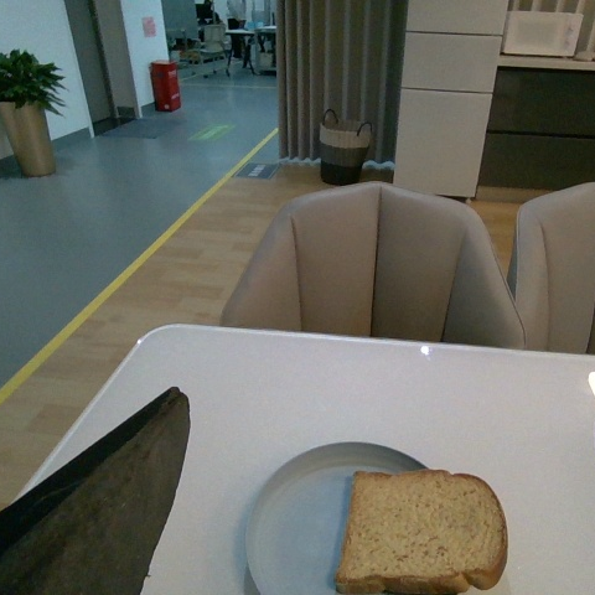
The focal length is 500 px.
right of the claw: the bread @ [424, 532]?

yes

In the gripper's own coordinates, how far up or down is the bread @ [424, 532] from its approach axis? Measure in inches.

The gripper should go 10.7 in down.

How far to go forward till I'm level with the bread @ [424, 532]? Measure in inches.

Looks like 6.4 in.

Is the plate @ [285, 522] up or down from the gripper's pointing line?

It's down in the gripper's frame.

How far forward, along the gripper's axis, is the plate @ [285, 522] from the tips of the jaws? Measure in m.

The plate @ [285, 522] is 0.186 m ahead.

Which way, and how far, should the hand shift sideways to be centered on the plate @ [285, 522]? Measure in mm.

Estimate: 58 mm left.

